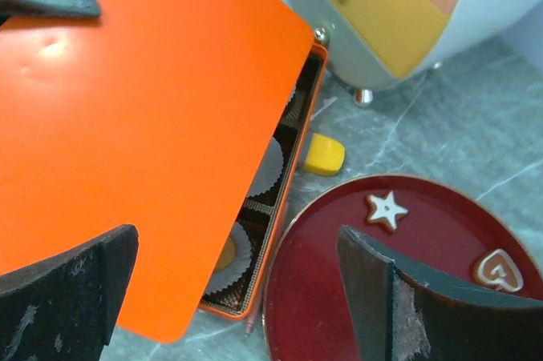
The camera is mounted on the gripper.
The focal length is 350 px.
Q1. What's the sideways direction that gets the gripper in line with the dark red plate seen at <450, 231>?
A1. Right.

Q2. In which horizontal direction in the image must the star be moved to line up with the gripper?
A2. Left.

